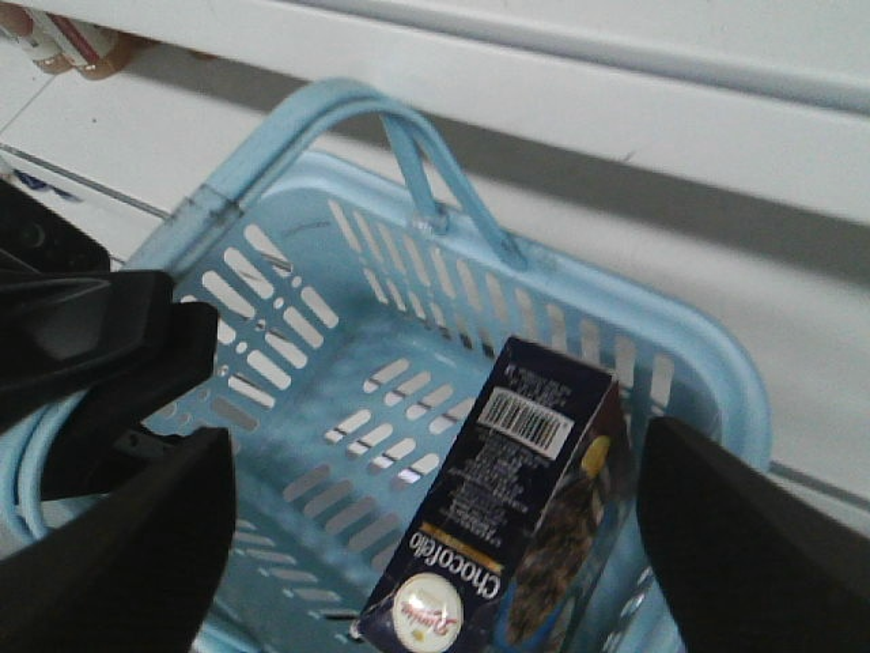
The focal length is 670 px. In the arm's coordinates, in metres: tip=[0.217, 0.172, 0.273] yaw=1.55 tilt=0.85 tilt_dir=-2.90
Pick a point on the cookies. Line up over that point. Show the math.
Cookies: pixel (524, 478)
Spot straight below the gripper: (525, 543)
Offset right in the image ≈ 0.001 m
Offset up in the image ≈ 0.020 m
Image right, in the arm's axes = (cos(yaw), sin(yaw)) = (cos(1.55), sin(1.55)) = (0.021, 1.000)
Image up, in the arm's axes = (-sin(yaw), cos(yaw)) = (-1.000, 0.021)
Move = offset right · image right + offset up · image up = 0.001 · (0.021, 1.000) + 0.020 · (-1.000, 0.021) = (-0.020, 0.001) m
New position = tip + move = (0.217, 0.172) + (-0.020, 0.001) = (0.197, 0.173) m
Distance to move = √((-0.020)² + 0.001²) = 0.02002 m
Already lined up (within 0.02 m)? 0.02002 ≥ 0.02, so no
